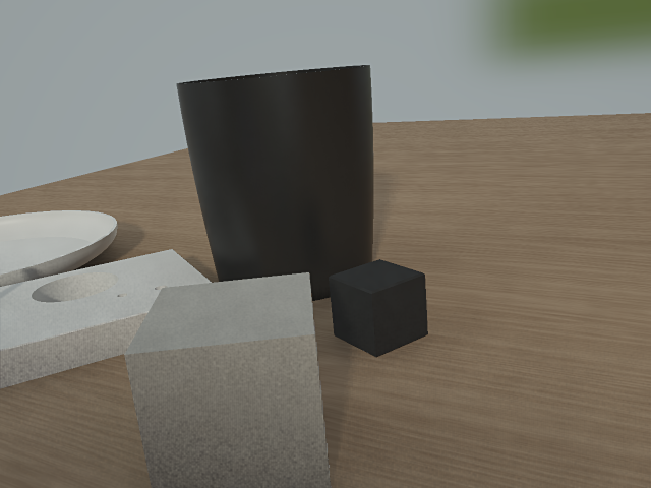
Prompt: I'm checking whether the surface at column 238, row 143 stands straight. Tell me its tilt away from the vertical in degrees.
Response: ~2 deg

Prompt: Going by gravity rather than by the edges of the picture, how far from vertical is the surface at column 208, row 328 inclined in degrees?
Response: ~90 deg

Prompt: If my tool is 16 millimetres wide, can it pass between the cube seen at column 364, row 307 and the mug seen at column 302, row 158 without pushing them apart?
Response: yes

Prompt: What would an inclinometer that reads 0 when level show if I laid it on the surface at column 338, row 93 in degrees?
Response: ~89 deg

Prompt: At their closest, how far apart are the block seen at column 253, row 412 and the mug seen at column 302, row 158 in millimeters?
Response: ~88 millimetres

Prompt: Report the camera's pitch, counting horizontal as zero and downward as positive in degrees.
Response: ~17 deg

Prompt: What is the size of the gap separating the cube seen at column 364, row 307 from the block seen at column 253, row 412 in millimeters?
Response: ~35 millimetres

